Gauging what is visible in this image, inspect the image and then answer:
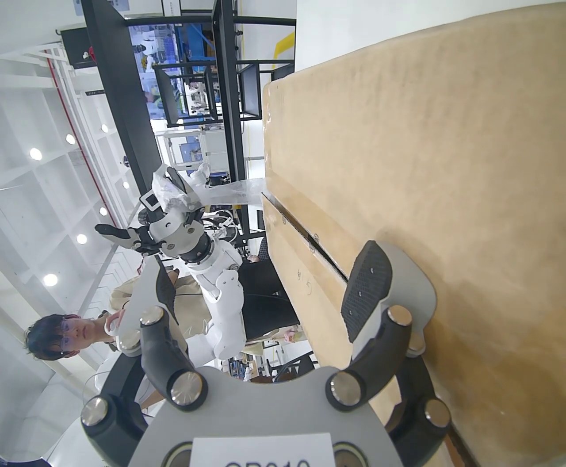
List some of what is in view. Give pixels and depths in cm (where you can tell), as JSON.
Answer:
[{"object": "tape", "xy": [235, 192]}, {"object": "cardboard", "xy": [443, 155], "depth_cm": 6.3}]

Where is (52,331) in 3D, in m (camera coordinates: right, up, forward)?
(-0.823, -0.366, 0.708)

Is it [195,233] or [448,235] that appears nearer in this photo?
[448,235]

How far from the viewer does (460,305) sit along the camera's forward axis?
0.226ft

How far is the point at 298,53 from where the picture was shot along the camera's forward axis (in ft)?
1.624

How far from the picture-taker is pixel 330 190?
0.440ft

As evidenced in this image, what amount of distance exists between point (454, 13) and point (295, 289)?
31.6cm

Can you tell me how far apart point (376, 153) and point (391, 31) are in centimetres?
28.0

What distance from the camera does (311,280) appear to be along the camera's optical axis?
20.1 cm

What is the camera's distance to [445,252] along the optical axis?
0.224 ft

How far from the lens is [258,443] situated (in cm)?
4.6

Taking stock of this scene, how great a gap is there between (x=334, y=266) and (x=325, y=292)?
3.2 cm

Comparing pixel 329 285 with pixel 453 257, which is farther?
pixel 329 285

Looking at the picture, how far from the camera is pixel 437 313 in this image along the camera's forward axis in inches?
2.95

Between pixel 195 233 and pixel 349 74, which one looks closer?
pixel 349 74

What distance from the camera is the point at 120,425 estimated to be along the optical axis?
5.3 cm

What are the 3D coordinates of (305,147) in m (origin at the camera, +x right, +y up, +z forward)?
(0.018, 0.061, 0.158)

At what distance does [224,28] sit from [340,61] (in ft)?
2.238
